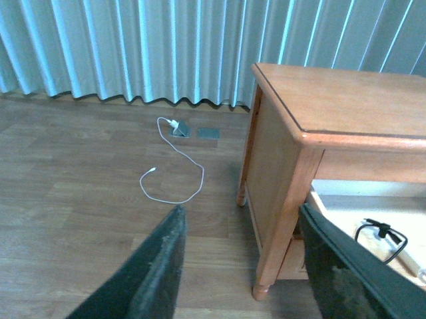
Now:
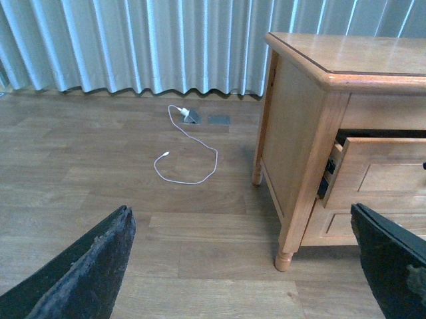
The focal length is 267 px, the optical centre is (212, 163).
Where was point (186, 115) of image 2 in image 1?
[175, 127]
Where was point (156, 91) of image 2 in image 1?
[146, 99]
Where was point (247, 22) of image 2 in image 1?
[240, 35]
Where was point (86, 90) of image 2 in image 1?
[76, 95]
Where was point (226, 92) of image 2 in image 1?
[217, 103]
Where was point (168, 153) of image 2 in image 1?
[154, 168]
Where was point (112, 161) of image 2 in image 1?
[98, 176]
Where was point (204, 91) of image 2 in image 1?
[194, 101]
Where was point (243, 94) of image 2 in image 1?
[234, 106]
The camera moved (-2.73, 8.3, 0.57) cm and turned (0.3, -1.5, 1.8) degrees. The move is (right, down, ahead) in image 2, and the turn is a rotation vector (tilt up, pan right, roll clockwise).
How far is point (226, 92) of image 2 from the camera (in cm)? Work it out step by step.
Match in image 1: (217, 103)
Lens distortion: small
With the camera's turn undone = (217, 103) rotated by (-0.3, 1.5, -1.8) degrees = (222, 104)
Parallax in y = 104 - 92 = 12 px
Pixels from centre = 104 - 163 = -59 px
Depth = (focal length · move down - pixels from centre · move ahead) / parallax = (267 · 8.3 - (-59) · 0.57) / 12 = (2216.1 - (-33.63)) / 12 = 2249.73 / 12 = 187.5 cm
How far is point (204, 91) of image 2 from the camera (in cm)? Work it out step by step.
Match in image 1: (194, 101)
Lens distortion: small
With the camera's turn undone = (194, 101) rotated by (-0.3, 1.5, -1.8) degrees = (199, 103)
Parallax in y = 103 - 91 = 12 px
Pixels from centre = 103 - 163 = -60 px
Depth = (focal length · move down - pixels from centre · move ahead) / parallax = (267 · 8.3 - (-60) · 0.57) / 12 = (2216.1 - (-34.2)) / 12 = 2250.3 / 12 = 187.5 cm
